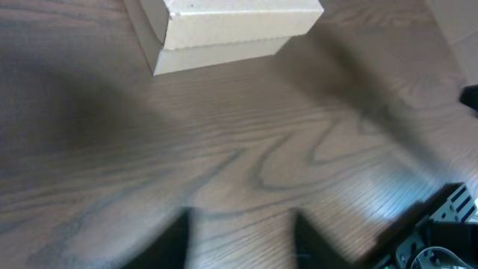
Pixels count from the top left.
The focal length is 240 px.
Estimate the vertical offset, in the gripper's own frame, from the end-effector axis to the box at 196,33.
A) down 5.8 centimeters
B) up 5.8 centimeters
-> B)
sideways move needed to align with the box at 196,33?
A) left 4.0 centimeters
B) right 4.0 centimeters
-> A)
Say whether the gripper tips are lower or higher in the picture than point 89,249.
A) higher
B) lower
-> A)
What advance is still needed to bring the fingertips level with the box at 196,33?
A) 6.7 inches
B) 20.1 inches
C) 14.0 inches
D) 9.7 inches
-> A)
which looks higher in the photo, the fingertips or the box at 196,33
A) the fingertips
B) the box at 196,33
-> B)
